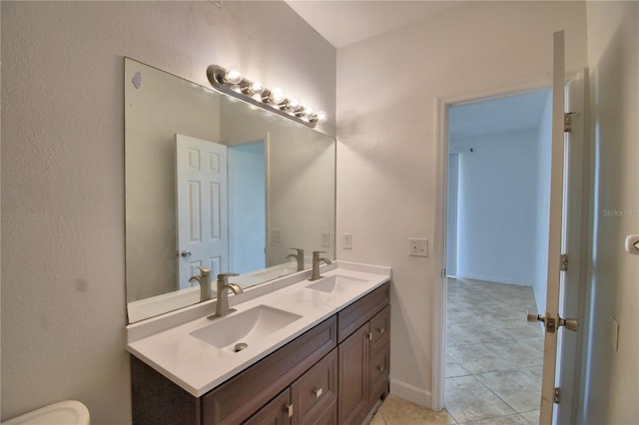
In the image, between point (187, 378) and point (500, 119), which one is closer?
point (187, 378)

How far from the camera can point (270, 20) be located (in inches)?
65.0

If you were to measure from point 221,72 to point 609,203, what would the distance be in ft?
5.98

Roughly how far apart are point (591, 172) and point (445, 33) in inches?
46.4

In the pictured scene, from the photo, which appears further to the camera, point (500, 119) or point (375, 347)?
point (500, 119)

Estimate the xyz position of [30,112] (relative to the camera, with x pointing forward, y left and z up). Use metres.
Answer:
(0.82, 0.88, 0.30)

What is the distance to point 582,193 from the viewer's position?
4.53 feet

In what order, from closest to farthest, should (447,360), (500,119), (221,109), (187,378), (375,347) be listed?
(187,378) → (221,109) → (375,347) → (447,360) → (500,119)

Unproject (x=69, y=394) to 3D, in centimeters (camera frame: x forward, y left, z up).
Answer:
(90, 82, -60)

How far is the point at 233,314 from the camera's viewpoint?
4.23 feet

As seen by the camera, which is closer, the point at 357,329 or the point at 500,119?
the point at 357,329

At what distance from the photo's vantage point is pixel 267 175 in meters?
1.74

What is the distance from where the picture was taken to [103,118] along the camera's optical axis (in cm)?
98

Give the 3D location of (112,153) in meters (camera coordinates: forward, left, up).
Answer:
(1.00, 0.76, 0.22)

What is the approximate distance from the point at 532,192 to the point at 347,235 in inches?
151

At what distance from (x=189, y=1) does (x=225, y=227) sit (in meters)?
1.07

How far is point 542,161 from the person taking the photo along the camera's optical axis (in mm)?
3381

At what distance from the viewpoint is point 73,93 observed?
0.90 meters

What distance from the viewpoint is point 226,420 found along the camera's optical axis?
87 centimetres

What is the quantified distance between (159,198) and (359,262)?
1.45 metres

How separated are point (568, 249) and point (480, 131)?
3.59 metres

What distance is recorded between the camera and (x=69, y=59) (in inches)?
35.2

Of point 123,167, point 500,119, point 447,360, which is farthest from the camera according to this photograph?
point 500,119
